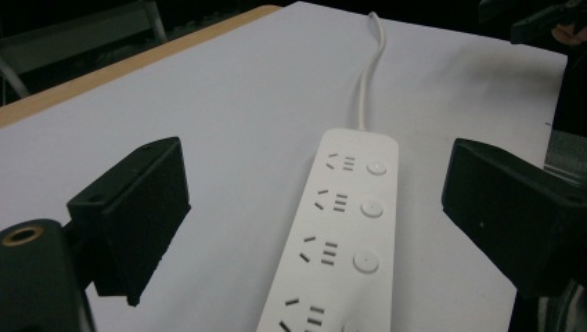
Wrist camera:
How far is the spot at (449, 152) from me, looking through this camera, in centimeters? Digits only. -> 29.9
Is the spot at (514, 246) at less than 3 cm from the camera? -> No
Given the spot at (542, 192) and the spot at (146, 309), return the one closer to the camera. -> spot at (542, 192)
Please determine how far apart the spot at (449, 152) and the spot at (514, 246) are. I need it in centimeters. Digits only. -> 25.1
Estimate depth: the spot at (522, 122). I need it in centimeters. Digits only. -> 33.4
